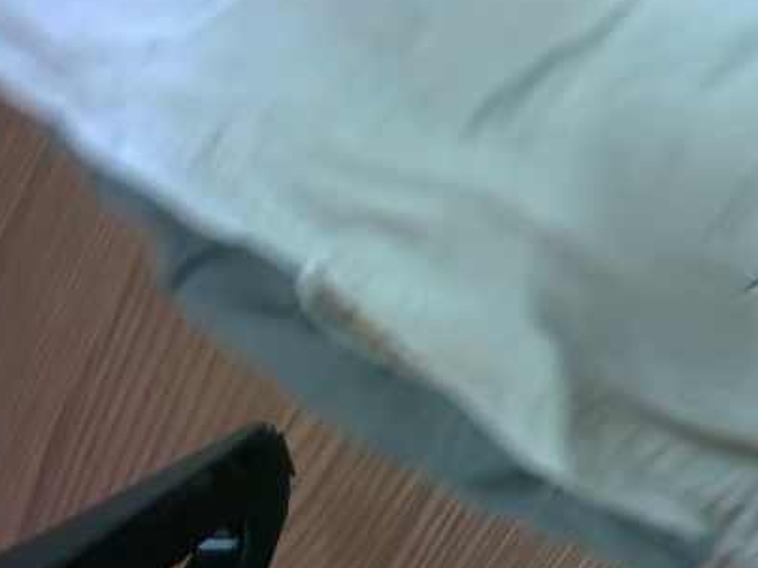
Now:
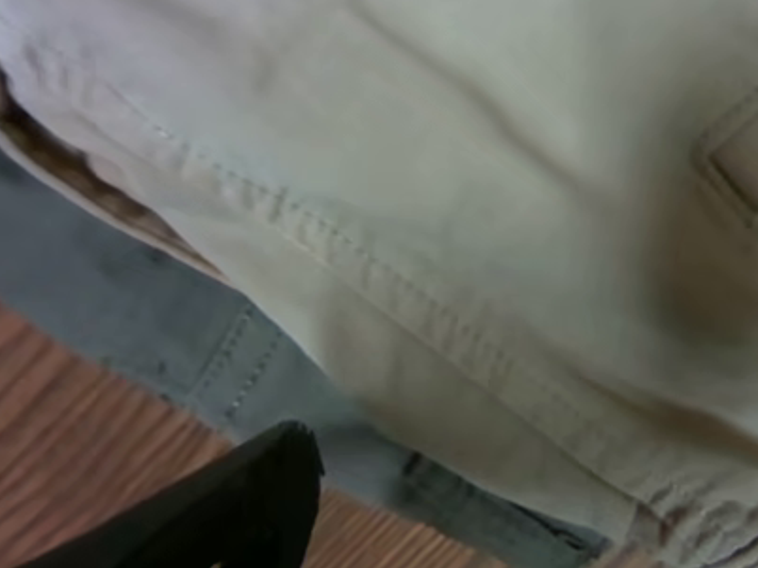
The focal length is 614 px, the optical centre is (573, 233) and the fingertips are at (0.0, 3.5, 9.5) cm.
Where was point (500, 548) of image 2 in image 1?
[626, 558]
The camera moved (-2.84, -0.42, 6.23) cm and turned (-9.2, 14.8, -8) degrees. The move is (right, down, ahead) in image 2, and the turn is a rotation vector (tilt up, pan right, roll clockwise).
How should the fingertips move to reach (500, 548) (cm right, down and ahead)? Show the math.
Match in image 1: (626, 558)
Lens distortion: small
Corrected for the turn = (626, 558) rotated by (9.2, -14.8, 8) degrees = (431, 439)
Parallax in y = 439 - 548 = -109 px
Pixels from centre = 439 - 233 = 206 px
Depth = (focal length * move down - pixels from centre * move ahead) / parallax = (614 * (-0.42) - 206 * 6.23) / (-109) = (-257.88 - 1283.38) / (-109) = -1541.26 / (-109) = 14.1 cm
Right of the camera = (x - centre x) * depth / focal length = (500 - 573) * 14.1 / 614 = -1.7 cm
Down from the camera = (y - centre y) * depth / focal length = (548 - 233) * 14.1 / 614 = 7.2 cm
Offset = (right, down, depth) - fingertips = (-1.7, 7.2, 14.1) - (0.0, 3.5, 9.5) = (-1.7, 3.7, 4.6) cm
If I closed now, would that point be between the fingertips? no
